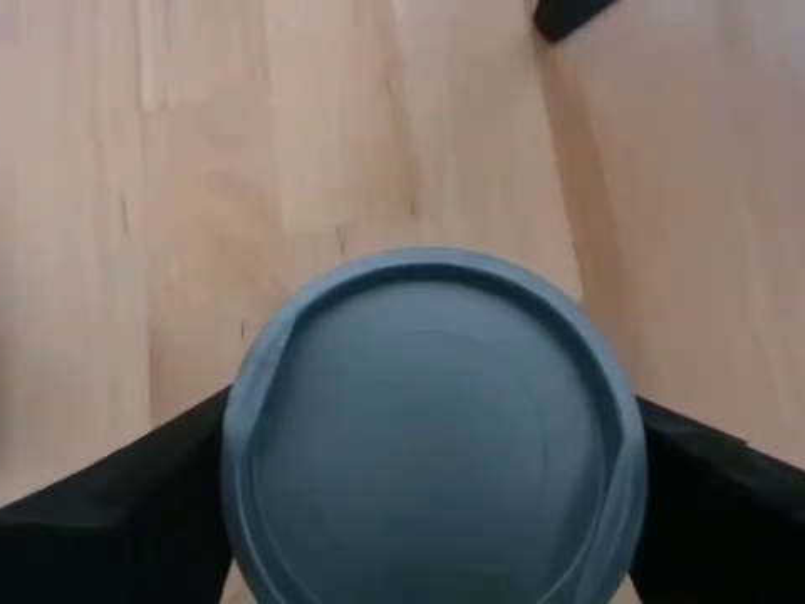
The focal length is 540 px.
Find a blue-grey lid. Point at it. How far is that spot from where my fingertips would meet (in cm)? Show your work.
Where the fingertips would meet: at (423, 399), depth ≈ 10.9 cm
Blue-grey lid: at (436, 472), depth ≈ 8.2 cm
Forward = object depth − fingertip depth = 8.2 − 10.9 = -2.7 cm
Right of the fingertips ≈ 0.0 cm
Down from the fingertips ≈ 0.7 cm
Straight-line distance = √(forward² + right² + down²) = √((-2.7)² + 0.0² + 0.7²) = 2.8 cm
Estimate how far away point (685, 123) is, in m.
0.180
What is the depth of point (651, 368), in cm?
16.3
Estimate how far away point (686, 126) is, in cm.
17.9
